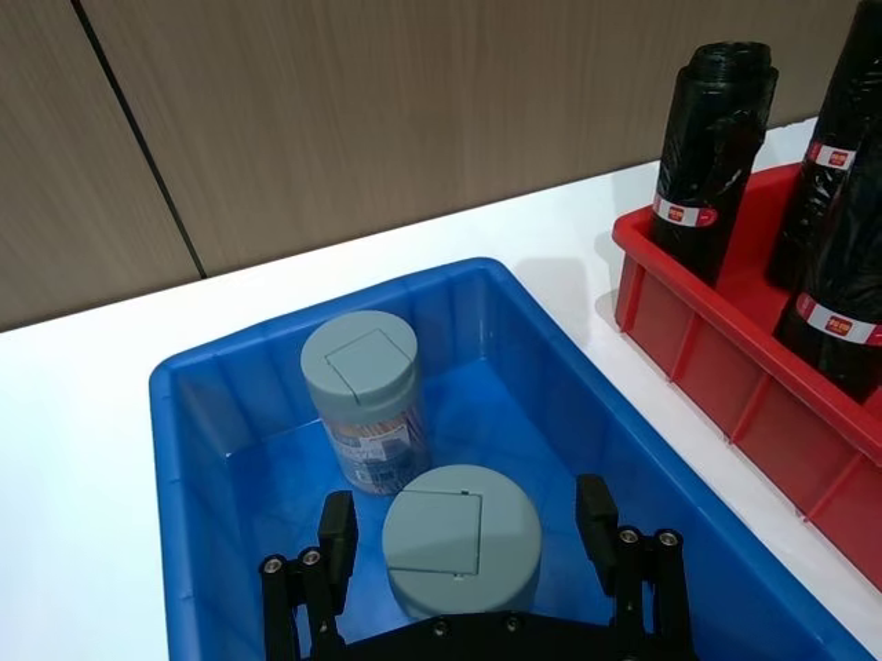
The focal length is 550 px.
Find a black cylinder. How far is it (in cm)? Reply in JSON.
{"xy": [724, 90], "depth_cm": 23.0}
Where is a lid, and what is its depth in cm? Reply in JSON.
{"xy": [360, 357], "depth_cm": 22.2}
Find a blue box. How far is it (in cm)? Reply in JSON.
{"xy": [521, 406], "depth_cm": 30.0}
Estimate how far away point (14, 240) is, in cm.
34.7
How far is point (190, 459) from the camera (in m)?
0.224
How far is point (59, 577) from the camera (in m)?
0.255
